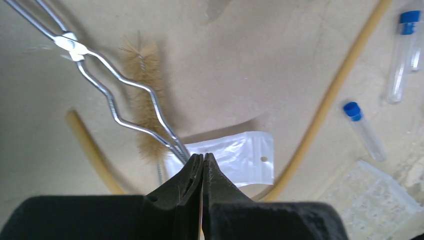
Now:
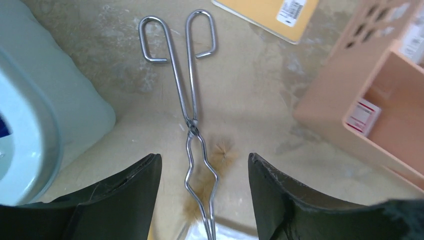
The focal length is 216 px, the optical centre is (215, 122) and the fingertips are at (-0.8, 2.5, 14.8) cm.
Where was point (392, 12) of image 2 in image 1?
out of view
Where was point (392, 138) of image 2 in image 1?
out of view
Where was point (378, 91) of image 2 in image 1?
out of view
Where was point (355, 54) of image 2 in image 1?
out of view
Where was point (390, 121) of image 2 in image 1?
out of view
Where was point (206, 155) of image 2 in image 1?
[118, 71]
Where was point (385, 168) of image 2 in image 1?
out of view
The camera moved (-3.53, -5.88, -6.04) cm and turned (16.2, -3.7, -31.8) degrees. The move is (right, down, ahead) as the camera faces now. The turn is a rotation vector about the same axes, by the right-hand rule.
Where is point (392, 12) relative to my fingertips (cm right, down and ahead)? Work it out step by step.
In image 1: out of view, so can't triangulate
Depth ≈ 17.2 cm
Right of the camera ≈ 14.3 cm
Down from the camera ≈ -8.8 cm
Offset = (right, down, depth) - fingertips = (14.3, -8.8, 17.2) - (-0.8, 2.5, 14.8) = (15.1, -11.3, 2.4) cm
Between the fingers? no
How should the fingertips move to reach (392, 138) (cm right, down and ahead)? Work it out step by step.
In image 1: out of view, so can't triangulate
Depth ≈ 20.3 cm
Right of the camera ≈ 16.9 cm
Down from the camera ≈ 1.5 cm
Offset = (right, down, depth) - fingertips = (16.9, 1.5, 20.3) - (-0.8, 2.5, 14.8) = (17.7, -1.0, 5.5) cm
Between the fingers? no
